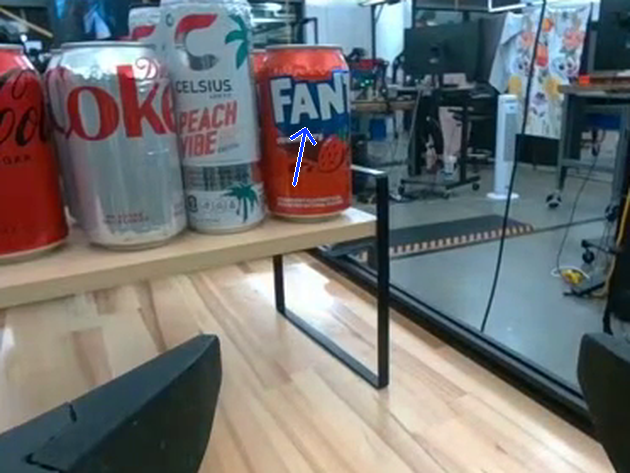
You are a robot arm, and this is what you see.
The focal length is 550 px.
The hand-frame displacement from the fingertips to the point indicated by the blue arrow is 0.046 metres to the left, 0.006 metres up and 0.290 metres forward.
